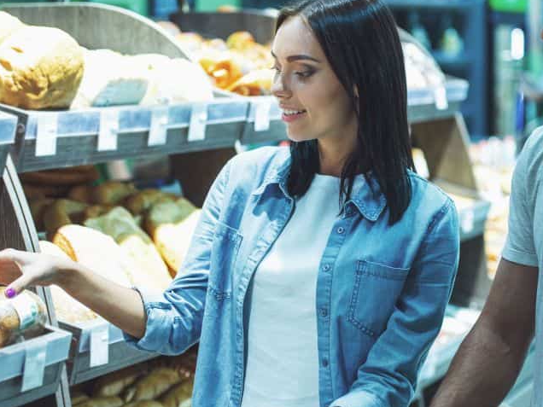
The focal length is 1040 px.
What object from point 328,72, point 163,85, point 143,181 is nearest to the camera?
point 328,72

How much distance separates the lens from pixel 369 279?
187cm

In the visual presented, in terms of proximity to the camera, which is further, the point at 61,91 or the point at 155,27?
the point at 155,27

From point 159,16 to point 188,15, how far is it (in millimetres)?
3705

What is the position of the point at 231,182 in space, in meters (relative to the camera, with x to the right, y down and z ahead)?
(-0.08, -0.04, 2.07)

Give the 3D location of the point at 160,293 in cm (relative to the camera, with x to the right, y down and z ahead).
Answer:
(-22, 18, 209)

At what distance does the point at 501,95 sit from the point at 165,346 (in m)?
9.04

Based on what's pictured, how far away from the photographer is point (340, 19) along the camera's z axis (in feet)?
6.18

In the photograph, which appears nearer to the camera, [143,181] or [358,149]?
[358,149]

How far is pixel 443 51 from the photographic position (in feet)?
33.6

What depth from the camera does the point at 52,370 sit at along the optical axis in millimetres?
2138

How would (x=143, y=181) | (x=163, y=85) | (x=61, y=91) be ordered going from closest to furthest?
(x=61, y=91)
(x=163, y=85)
(x=143, y=181)

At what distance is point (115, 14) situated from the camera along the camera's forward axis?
3.27 m

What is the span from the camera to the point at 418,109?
12.6ft

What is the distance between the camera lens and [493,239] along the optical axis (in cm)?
445

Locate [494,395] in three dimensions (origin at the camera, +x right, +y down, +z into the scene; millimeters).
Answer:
(381, 328, 1766)

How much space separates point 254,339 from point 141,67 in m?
1.09

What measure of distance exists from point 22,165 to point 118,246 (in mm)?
540

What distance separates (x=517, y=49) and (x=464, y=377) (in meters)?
9.67

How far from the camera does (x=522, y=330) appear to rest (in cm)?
183

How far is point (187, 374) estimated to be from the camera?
3030 millimetres

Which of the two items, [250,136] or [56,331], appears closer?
[56,331]

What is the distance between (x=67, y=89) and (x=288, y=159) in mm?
684
